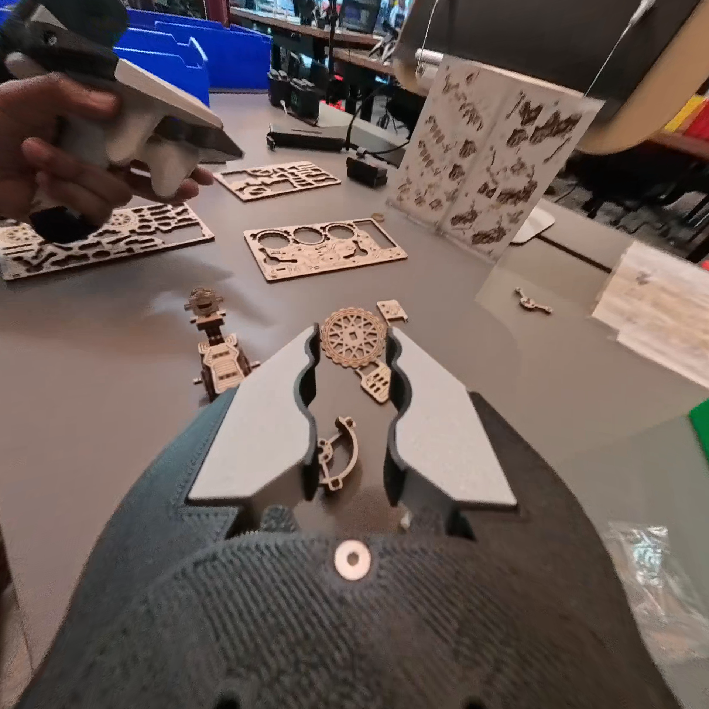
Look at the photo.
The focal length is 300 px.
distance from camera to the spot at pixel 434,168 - 37.2 cm.
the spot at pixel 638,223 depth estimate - 256.8 cm.
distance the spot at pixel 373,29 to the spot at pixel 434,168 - 292.5 cm.
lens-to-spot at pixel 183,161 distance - 23.3 cm.
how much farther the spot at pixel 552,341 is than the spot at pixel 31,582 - 15.6 cm.
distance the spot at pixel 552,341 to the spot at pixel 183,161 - 35.6 cm.
